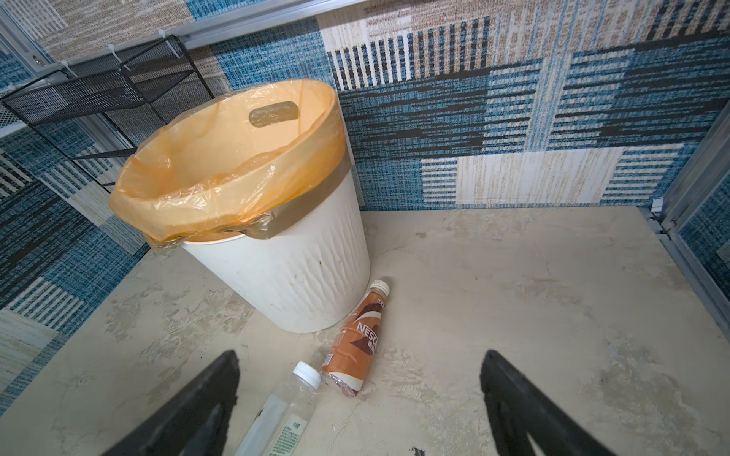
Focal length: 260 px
Checking the white cap seen at (x=305, y=371) against the white ribbed bin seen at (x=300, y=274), the one nearer my gripper is the white ribbed bin.
The gap between the jaw tips and the orange-label bottle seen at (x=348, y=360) is about 262 millimetres.
